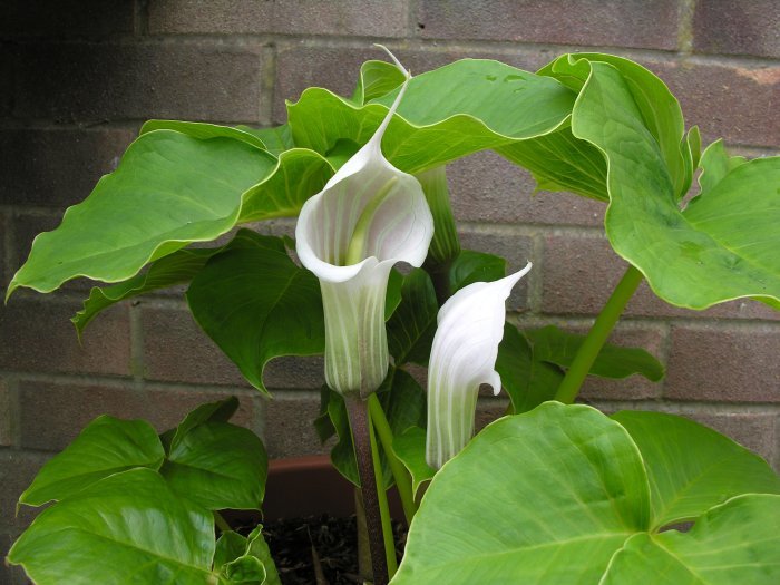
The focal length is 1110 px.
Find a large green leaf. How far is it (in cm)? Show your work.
Location: (437, 113)
Endpoints: (290, 126), (573, 99)
Apparent span = √((573 - 290)² + (126 - 99)²) = 284 px
Real span ≈ 16.1 cm
Depth = focal length × real span / apparent span = 1110 × 16.1 / 284 = 62.9 cm
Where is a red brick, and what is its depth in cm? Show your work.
Location: (138, 81)
Endpoints: (18, 81), (259, 84)
Apparent span = √((259 - 18)² + (84 - 81)²) = 241 px
Real span ≈ 21.1 cm
Depth = focal length × real span / apparent span = 1110 × 21.1 / 241 = 97.2 cm
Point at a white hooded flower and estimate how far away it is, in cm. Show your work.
Location: (362, 255)
Endpoints: (345, 392), (396, 61)
Apparent span = √((396 - 345)² + (392 - 61)²) = 335 px
Real span ≈ 19.0 cm
Depth = focal length × real span / apparent span = 1110 × 19.0 / 335 = 63.0 cm
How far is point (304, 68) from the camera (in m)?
0.96
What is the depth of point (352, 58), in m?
0.96
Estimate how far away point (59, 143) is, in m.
0.99
